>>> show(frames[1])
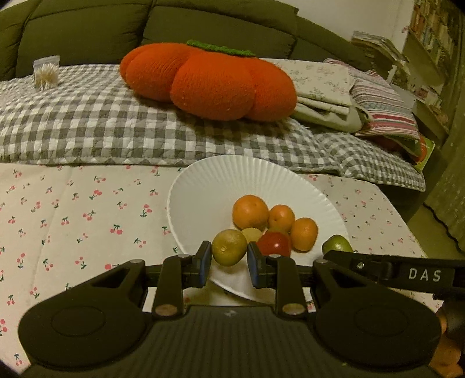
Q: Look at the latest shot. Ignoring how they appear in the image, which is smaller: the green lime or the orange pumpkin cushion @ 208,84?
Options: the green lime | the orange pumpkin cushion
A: the green lime
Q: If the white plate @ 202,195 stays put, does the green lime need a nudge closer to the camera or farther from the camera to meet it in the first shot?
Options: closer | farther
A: farther
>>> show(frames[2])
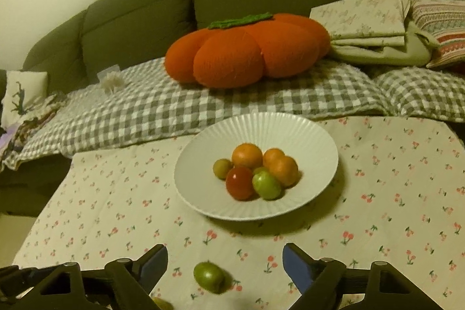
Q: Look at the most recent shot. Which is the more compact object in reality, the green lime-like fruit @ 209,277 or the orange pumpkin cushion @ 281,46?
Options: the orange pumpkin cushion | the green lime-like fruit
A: the green lime-like fruit
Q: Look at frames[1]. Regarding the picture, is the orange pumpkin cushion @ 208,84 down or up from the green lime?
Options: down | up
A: up
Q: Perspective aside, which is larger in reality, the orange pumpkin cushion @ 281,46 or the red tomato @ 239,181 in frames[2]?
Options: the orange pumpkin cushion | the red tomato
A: the orange pumpkin cushion
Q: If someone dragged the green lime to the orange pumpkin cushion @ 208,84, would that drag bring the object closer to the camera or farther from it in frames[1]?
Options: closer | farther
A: farther
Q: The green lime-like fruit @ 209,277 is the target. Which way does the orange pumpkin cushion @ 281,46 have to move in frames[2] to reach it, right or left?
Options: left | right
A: left
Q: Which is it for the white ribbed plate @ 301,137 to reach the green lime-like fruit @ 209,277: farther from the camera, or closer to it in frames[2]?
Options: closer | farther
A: closer
